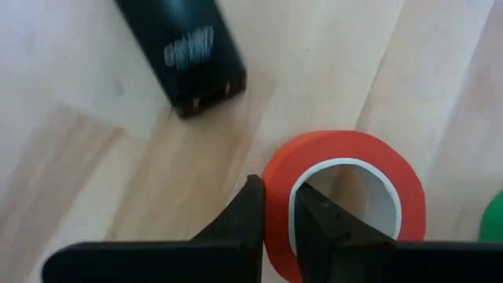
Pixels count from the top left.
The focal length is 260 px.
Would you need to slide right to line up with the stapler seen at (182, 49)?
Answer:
no
